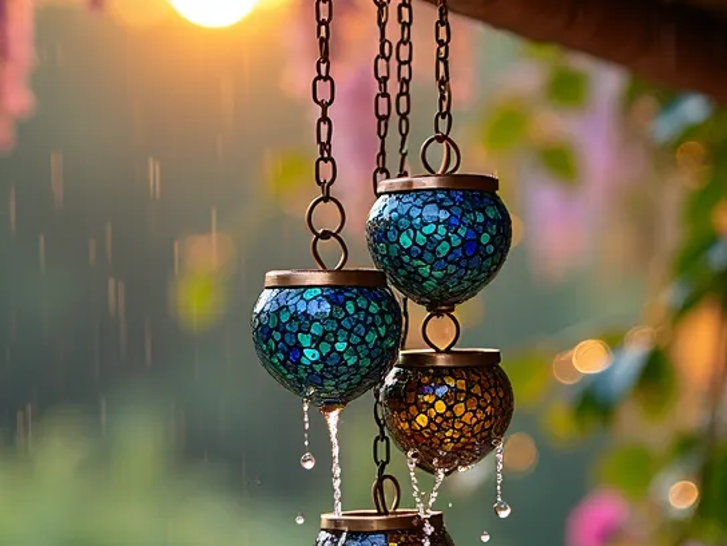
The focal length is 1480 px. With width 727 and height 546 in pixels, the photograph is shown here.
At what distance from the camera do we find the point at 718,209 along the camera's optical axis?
1.74 m

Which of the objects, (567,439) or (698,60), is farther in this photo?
(567,439)

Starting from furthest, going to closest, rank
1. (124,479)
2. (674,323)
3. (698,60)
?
(124,479) → (674,323) → (698,60)

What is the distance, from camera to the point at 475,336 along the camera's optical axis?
4.85 m

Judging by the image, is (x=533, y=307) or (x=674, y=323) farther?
(x=533, y=307)

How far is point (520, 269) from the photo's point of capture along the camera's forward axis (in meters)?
5.62

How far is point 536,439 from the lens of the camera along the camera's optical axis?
17.2 ft

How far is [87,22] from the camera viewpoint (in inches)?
196

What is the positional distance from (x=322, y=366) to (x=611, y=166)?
1585 millimetres

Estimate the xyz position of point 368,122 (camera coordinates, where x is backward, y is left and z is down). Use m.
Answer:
(-1.98, -0.01, -0.20)

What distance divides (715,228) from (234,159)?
3.45 m

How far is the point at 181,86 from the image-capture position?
16.2 feet

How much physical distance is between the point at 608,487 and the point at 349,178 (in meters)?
0.54

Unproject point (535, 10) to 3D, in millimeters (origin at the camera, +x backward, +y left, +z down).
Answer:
(-968, -111, -170)

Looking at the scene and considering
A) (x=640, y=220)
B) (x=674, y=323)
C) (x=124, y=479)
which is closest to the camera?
(x=674, y=323)

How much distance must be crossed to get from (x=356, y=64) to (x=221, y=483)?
115 inches

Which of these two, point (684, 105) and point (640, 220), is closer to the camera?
point (684, 105)

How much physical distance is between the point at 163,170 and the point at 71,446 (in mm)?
1304

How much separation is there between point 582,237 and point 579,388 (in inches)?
35.6

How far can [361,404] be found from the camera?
5.09m

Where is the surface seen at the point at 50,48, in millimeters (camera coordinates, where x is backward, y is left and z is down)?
(-5047, 1072, -766)

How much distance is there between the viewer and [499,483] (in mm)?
778

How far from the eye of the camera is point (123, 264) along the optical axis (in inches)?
198
